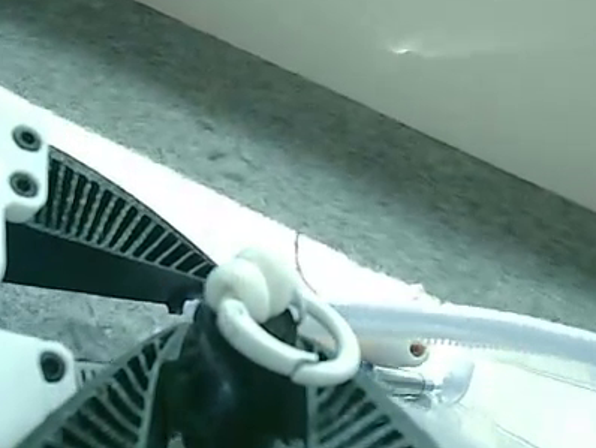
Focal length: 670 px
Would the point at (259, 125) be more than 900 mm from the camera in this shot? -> No.
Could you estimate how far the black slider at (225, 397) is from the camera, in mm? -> 109 mm.
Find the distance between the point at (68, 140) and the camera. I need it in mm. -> 397 mm.
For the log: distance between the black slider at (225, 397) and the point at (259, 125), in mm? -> 375 mm.
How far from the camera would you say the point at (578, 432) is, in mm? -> 342 mm.
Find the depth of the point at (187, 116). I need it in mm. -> 452 mm.
